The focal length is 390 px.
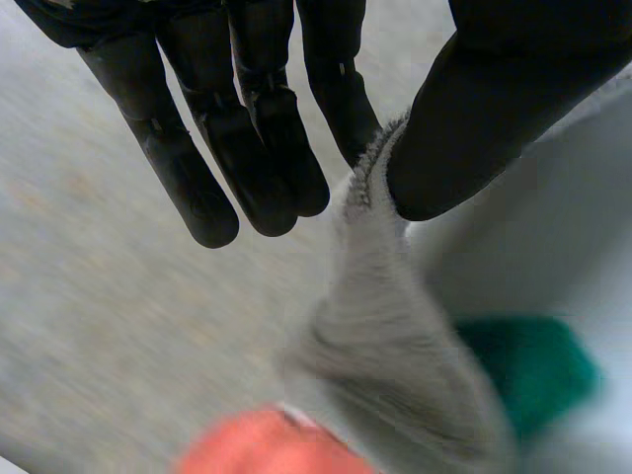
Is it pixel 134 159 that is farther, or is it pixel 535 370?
pixel 134 159

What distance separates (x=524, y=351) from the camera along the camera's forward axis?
226 millimetres

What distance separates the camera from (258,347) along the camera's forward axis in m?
0.58

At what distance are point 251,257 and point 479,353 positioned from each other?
15.84 inches

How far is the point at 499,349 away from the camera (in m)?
0.23

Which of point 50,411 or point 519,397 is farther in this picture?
point 50,411

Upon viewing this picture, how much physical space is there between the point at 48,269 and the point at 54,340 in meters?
0.10

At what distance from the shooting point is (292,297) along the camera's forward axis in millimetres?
601

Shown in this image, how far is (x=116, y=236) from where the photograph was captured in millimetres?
536

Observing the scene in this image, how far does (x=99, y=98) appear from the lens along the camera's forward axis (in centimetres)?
53.6

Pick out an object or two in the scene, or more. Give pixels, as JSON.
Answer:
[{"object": "grey cloth", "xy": [385, 326]}]

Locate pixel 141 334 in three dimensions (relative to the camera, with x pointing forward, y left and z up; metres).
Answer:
(0.541, 0.246, -0.132)

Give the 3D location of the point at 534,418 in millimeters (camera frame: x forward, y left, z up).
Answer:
(211, -120, -98)

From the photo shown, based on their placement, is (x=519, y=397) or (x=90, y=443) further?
(x=90, y=443)

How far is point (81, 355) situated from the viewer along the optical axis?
51.9 cm

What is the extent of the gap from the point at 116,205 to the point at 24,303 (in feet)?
0.56

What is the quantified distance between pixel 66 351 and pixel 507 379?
53.7cm

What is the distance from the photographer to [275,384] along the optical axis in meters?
0.59
